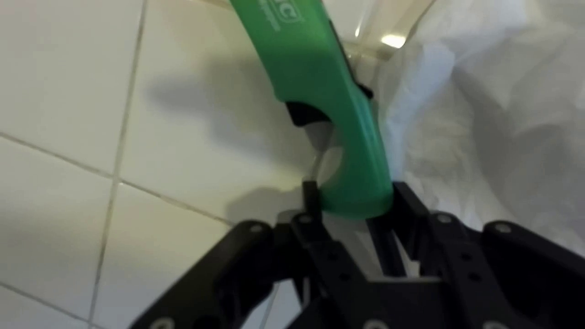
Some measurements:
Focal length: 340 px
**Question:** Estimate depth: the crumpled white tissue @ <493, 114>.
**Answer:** That's 0.148 metres.

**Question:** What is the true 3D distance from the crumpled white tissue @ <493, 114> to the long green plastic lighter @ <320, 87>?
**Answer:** approx 0.078 metres

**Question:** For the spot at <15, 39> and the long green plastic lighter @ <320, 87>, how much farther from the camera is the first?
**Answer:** That's about 0.047 metres.

